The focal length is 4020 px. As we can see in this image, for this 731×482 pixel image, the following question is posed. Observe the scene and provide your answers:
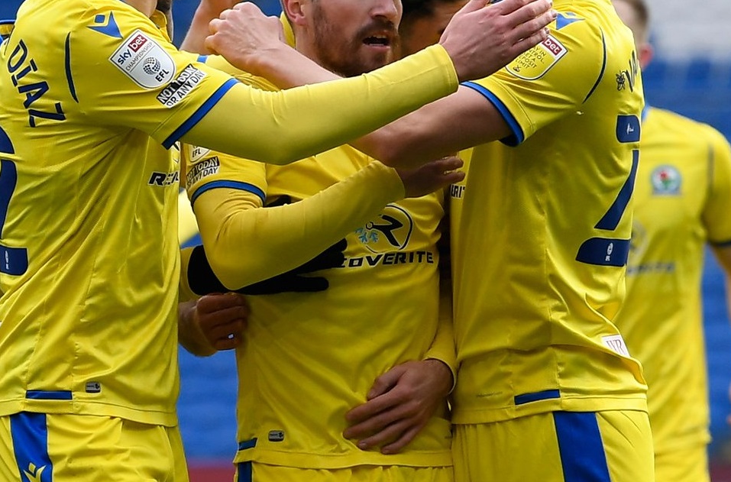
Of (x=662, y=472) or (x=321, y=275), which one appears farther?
(x=662, y=472)

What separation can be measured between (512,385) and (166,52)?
4.01ft

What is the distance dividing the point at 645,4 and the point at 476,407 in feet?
15.7

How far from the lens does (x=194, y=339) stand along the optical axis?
960cm

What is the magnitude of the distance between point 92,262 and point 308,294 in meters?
0.82

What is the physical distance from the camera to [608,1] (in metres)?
9.12

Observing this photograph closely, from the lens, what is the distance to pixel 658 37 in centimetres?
4213

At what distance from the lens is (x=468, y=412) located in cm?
916

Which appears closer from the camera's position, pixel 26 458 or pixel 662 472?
pixel 26 458

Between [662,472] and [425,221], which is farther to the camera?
[662,472]

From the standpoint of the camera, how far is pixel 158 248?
874 centimetres

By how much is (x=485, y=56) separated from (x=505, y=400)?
36.9 inches

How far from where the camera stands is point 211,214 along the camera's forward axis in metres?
9.02

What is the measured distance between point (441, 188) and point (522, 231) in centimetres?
24

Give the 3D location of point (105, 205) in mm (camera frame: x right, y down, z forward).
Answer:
(-556, -75, 8563)

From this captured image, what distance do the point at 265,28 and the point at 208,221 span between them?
465 millimetres

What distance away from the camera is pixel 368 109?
8297mm

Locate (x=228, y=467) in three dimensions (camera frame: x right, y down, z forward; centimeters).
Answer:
(-106, 174, 3085)

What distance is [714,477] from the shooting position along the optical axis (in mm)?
31440

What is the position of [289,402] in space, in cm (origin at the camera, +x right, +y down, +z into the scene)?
(-18, 37, 922)

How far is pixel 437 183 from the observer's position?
8.82m
